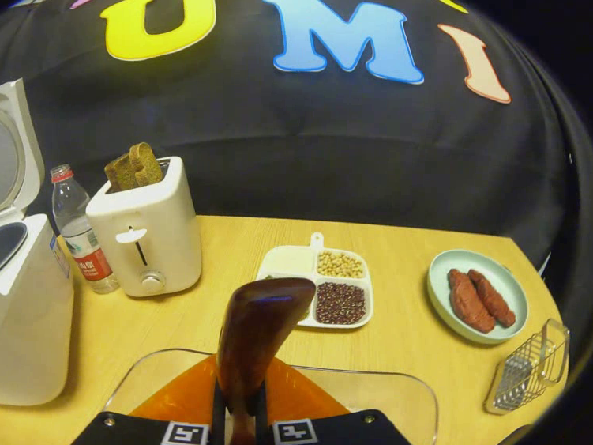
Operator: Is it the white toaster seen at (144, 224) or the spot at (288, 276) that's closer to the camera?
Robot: the white toaster seen at (144, 224)
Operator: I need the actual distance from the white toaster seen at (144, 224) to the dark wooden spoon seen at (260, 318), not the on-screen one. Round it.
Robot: 23 cm
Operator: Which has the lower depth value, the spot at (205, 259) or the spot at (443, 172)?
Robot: the spot at (205, 259)
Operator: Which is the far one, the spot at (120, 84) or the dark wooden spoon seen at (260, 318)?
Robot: the spot at (120, 84)
